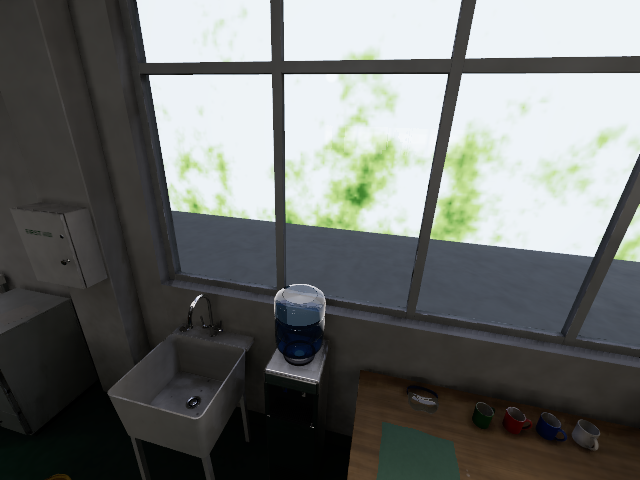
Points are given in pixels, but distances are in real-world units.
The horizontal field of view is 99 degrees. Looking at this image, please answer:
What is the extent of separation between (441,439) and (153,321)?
1992 millimetres

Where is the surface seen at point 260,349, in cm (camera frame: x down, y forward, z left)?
(75.3, 188.8, 40.9)

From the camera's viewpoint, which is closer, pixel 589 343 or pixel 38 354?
pixel 589 343

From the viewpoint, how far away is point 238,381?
5.606 feet

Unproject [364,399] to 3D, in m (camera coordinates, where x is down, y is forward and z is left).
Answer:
(0.882, 1.518, -0.246)

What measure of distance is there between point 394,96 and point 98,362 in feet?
19.82

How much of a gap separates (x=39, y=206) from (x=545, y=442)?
2962 millimetres

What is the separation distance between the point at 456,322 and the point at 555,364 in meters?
0.50

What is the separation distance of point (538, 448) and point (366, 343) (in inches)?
36.07

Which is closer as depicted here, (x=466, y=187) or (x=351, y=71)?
(x=351, y=71)

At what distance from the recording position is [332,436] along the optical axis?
2024 millimetres

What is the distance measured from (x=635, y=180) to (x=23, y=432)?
3.88 meters

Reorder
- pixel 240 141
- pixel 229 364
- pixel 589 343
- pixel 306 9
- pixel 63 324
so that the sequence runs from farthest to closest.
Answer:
pixel 240 141 → pixel 306 9 → pixel 63 324 → pixel 229 364 → pixel 589 343

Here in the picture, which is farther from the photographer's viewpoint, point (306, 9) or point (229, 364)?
point (306, 9)

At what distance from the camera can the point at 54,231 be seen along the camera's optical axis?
1505 millimetres

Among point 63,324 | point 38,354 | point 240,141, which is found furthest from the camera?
point 240,141

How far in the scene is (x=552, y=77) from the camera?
15.952 feet

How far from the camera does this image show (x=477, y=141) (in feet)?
17.91

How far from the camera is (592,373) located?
140.8cm

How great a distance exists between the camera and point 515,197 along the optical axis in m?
5.65

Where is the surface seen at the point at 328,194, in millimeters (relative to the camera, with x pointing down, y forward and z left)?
(-1082, 6531, -202)

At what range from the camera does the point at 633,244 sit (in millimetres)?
5463

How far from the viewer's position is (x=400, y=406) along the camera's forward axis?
1.49m
